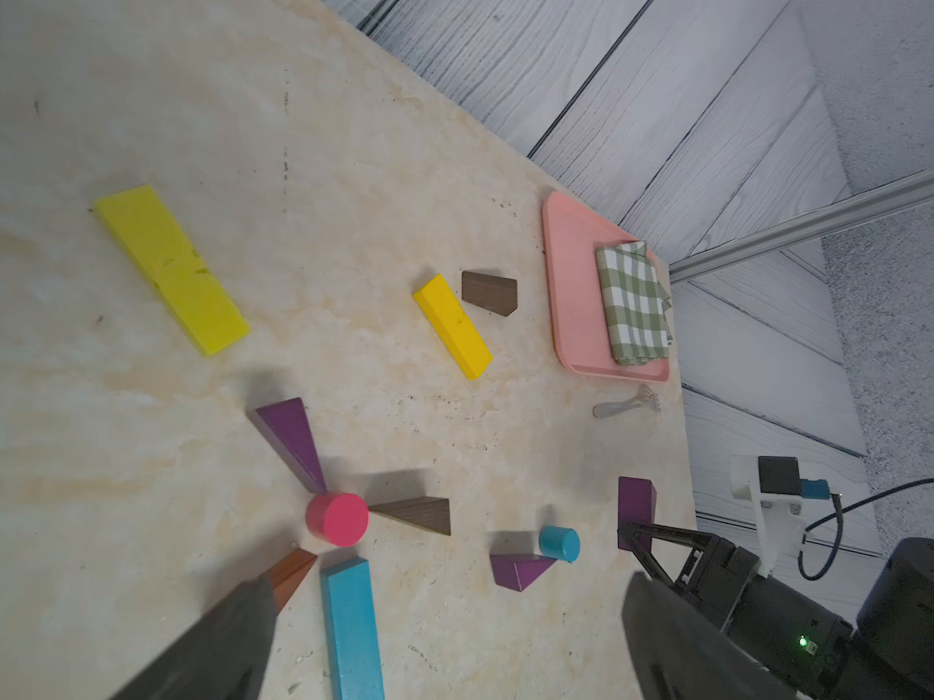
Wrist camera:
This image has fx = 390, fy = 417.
With zero at the image's left edge, would a horizontal ruler reading at the pink cylinder at pixel 337,516 exceed one at the long yellow bar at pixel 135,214?
a) no b) yes
Answer: b
Which way should the long yellow bar slide to reach the nearer side edge of the photo, right or left?
a) right b) left
Answer: b
With a dark bar growing down from the image's top, would the pink cylinder at pixel 337,516 stay uncovered longer than the long yellow bar?
a) yes b) no
Answer: a
